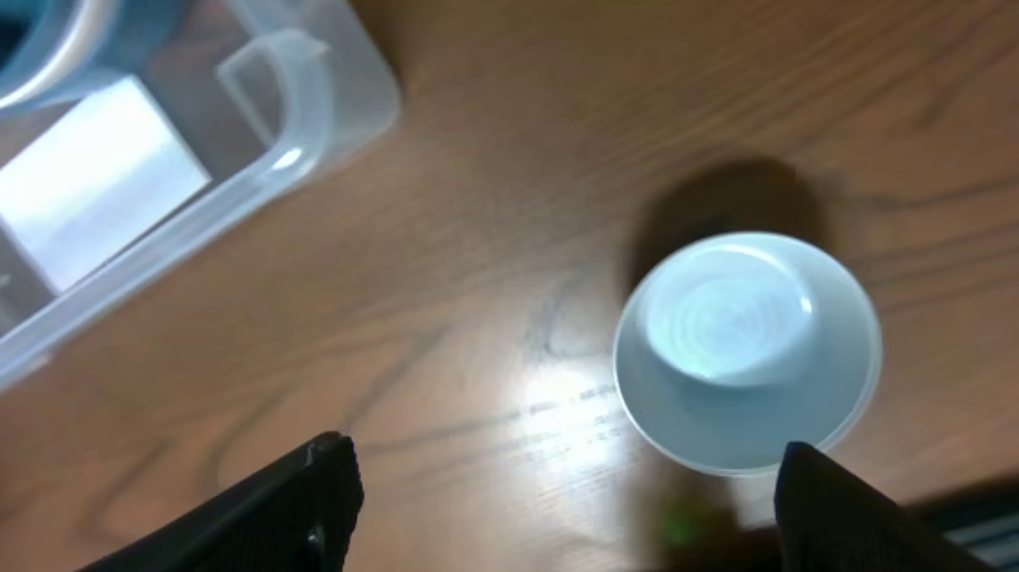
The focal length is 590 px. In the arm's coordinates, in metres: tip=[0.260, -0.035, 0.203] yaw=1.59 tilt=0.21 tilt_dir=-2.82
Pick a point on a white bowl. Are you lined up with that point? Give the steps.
White bowl: at (747, 347)
Going straight down, the gripper lands at: (587, 244)
Gap right in the picture ≈ 0.086 m
Gap up in the picture ≈ -0.054 m
Picture right, in the arm's axes = (cos(yaw), sin(yaw)) = (cos(1.59), sin(1.59)) = (-0.019, 1.000)
Picture up, in the arm's axes = (-sin(yaw), cos(yaw)) = (-1.000, -0.019)
Move = gap right * picture right + gap up * picture up = 0.086 * (-0.019, 1.000) + (-0.054) * (-1.000, -0.019) = (0.052, 0.087) m
New position = tip + move = (0.260, -0.035) + (0.052, 0.087) = (0.312, 0.052) m
Distance to move = sqrt(0.052^2 + 0.087^2) = 0.101 m
Lined up (within 0.02 m)? 0.101 >= 0.02, so no
